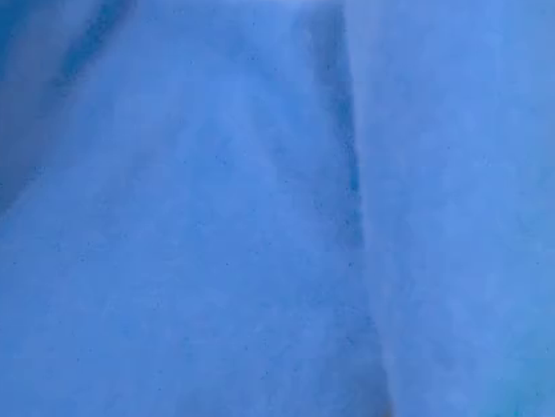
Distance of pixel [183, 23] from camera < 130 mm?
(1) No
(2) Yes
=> (1)
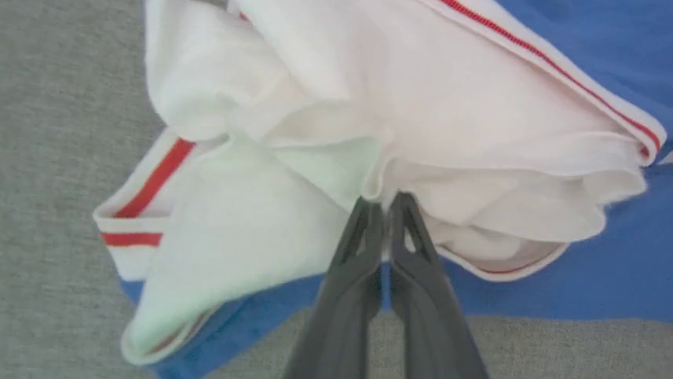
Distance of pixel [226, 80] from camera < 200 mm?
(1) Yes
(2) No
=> (1)
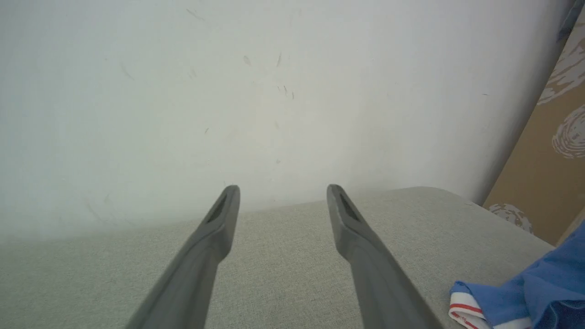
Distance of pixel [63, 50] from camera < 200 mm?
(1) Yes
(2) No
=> (2)
